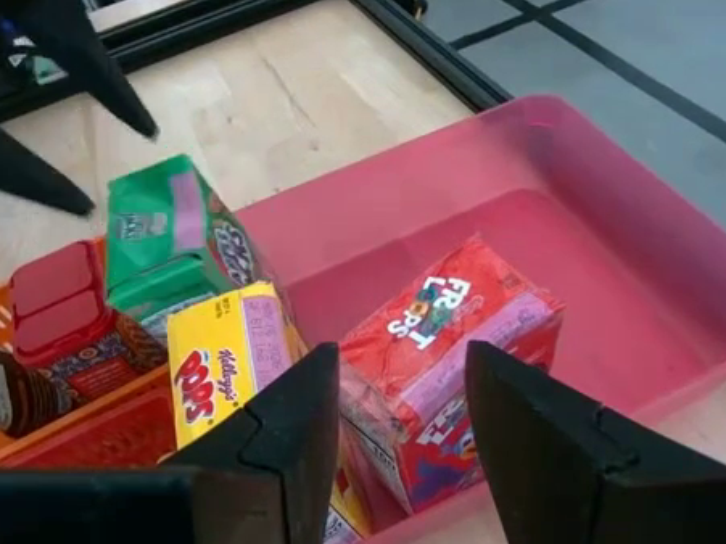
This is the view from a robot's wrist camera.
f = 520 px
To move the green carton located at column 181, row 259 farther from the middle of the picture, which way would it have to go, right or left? left
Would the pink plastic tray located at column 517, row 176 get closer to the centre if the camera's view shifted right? yes
